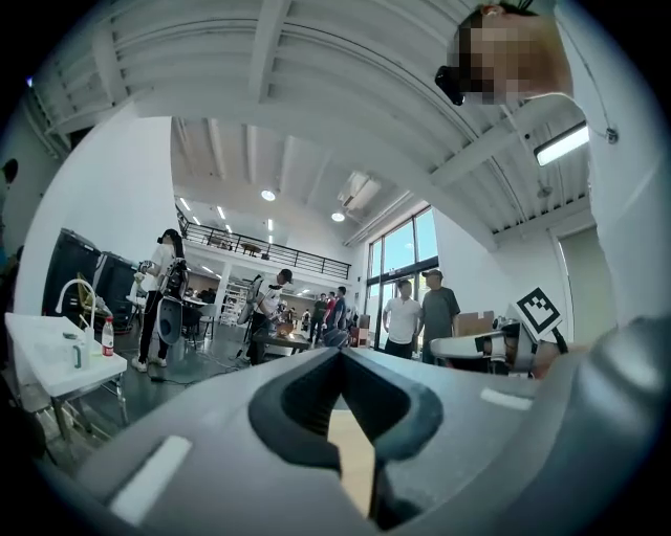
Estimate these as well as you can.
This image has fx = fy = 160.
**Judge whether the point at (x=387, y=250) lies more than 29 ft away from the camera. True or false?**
False

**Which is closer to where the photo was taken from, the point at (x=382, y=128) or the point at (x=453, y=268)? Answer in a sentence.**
The nearer to the camera, of the point at (x=382, y=128) and the point at (x=453, y=268), is the point at (x=382, y=128).

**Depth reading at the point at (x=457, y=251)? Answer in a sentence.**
The point at (x=457, y=251) has a depth from the camera of 9.4 ft.

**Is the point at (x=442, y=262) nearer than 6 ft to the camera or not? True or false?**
False

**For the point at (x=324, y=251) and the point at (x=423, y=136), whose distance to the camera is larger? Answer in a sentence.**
Of the point at (x=324, y=251) and the point at (x=423, y=136), the one farther from the camera is the point at (x=324, y=251).

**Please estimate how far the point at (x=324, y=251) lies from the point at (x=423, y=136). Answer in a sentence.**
The actual distance between the point at (x=324, y=251) and the point at (x=423, y=136) is close to 20.6 ft.

